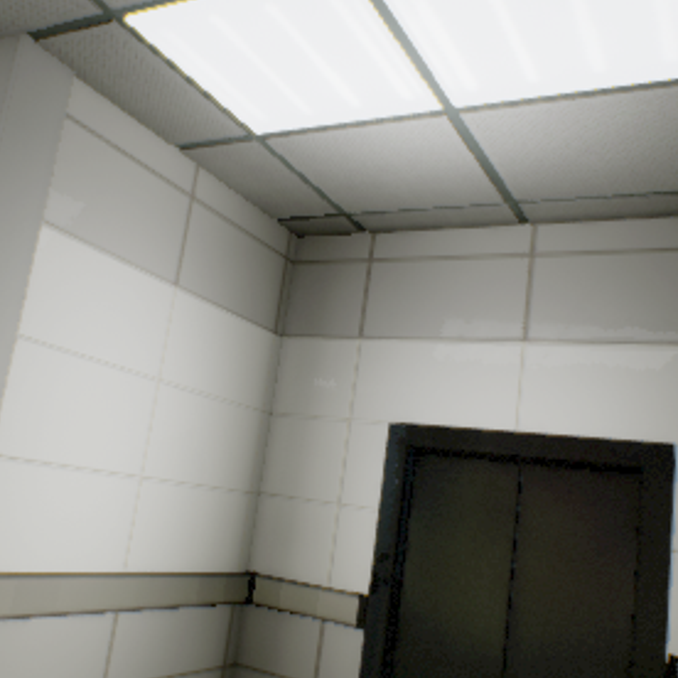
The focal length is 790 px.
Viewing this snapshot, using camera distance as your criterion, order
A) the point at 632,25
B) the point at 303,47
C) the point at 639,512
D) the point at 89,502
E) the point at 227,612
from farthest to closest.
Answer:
the point at 227,612, the point at 639,512, the point at 89,502, the point at 303,47, the point at 632,25

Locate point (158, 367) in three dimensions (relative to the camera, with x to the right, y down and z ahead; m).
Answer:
(-0.93, 0.15, 3.99)

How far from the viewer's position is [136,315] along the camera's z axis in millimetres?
3838

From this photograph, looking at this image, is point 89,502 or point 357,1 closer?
point 357,1

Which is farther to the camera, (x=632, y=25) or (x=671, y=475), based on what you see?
(x=671, y=475)

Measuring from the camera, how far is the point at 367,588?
4.37m

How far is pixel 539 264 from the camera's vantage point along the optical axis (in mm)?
4398

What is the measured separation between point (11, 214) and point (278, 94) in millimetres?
1230

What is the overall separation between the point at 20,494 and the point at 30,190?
1271mm

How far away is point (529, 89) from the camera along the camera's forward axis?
3.13 metres

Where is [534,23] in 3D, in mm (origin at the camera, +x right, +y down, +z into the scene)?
(661, -1079, 2723)

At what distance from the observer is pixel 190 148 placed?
406cm

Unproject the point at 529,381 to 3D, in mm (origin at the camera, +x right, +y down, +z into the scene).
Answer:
(1011, 233, 4257)

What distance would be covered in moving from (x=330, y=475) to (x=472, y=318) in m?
1.24

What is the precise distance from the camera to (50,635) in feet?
11.1

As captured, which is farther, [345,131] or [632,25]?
[345,131]

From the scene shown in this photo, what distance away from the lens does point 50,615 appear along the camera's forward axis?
3.33 meters

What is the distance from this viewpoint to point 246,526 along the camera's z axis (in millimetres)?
4717

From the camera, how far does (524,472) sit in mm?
4261

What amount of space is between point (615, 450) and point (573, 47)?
2.01m

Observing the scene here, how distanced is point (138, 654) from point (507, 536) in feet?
6.54

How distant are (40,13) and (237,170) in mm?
1417

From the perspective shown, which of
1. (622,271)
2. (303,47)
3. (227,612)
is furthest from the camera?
(227,612)
